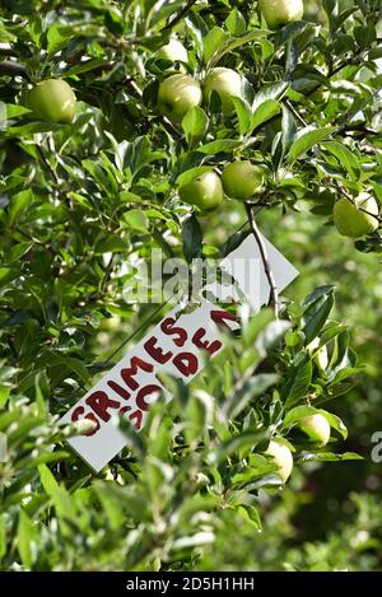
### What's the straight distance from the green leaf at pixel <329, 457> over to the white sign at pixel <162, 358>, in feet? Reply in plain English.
Straight-line distance, the green leaf at pixel <329, 457> to the white sign at pixel <162, 358>: 0.9 feet.

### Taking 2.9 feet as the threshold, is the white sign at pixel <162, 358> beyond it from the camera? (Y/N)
Y.

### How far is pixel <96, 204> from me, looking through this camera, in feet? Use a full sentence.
The scene depth at pixel <96, 204> is 7.2 feet.

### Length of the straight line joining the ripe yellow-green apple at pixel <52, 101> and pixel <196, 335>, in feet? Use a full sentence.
The estimated distance from pixel <196, 335> to the ripe yellow-green apple at pixel <52, 101> is 1.2 feet.

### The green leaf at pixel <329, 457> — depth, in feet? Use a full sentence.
The photo places the green leaf at pixel <329, 457> at a depth of 7.3 feet.

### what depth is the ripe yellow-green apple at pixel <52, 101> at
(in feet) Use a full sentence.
In this image, the depth of the ripe yellow-green apple at pixel <52, 101> is roughly 7.0 feet.

